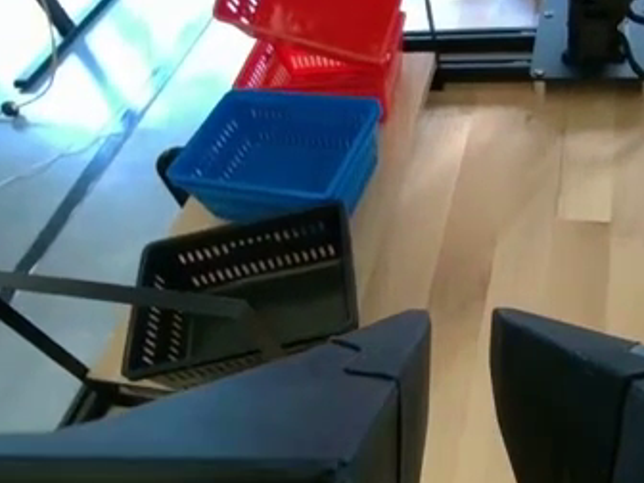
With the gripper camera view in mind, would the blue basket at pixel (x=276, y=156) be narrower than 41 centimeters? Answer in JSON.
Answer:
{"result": true}
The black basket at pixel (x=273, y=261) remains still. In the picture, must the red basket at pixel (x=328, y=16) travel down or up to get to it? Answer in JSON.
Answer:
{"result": "down"}
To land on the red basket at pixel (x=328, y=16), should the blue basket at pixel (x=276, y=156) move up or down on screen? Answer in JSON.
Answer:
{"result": "up"}
